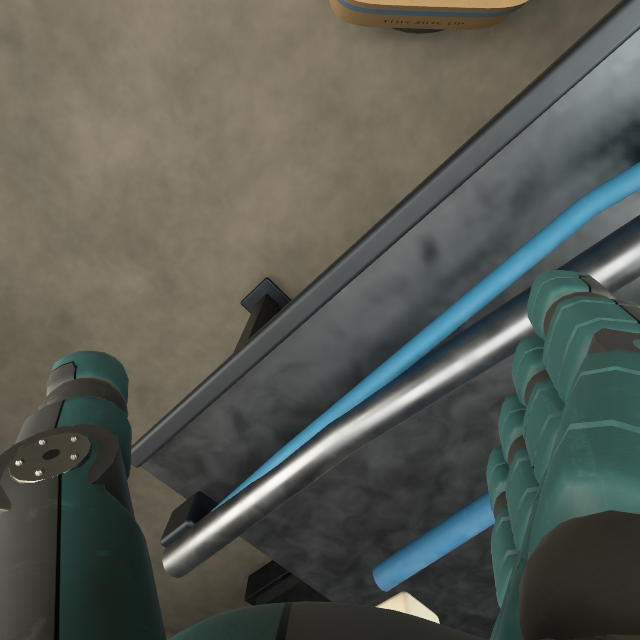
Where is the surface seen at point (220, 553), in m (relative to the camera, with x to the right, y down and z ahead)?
(-0.476, 1.117, 1.899)

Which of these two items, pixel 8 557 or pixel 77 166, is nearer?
pixel 8 557

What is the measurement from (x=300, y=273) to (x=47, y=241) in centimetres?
85.0

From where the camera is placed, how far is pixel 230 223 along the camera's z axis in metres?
1.296

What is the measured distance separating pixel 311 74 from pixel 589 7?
763 millimetres

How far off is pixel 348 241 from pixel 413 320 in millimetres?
783

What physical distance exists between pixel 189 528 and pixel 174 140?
3.502 ft

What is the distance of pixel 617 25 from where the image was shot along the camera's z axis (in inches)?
16.62

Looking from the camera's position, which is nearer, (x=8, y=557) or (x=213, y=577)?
(x=8, y=557)

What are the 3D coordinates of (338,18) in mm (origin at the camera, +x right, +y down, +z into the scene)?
(50, -820, 1080)

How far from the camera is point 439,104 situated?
115.7 cm

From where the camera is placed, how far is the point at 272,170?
123.2 centimetres

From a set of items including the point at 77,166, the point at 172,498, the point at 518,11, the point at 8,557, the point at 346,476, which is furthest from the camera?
the point at 172,498

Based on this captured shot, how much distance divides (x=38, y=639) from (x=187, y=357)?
4.909ft

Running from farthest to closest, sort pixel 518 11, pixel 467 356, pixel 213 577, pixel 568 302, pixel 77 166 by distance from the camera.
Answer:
pixel 213 577 > pixel 77 166 > pixel 518 11 > pixel 467 356 > pixel 568 302

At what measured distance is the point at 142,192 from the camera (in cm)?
126.1

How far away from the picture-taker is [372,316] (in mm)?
576

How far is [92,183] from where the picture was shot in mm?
1252

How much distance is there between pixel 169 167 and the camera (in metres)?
1.231

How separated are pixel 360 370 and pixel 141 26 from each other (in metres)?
1.149

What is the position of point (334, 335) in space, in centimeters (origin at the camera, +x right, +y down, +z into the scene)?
(2.1, 2.3, 58.8)

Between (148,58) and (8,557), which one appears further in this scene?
(148,58)

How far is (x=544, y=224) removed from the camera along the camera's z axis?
1.715ft
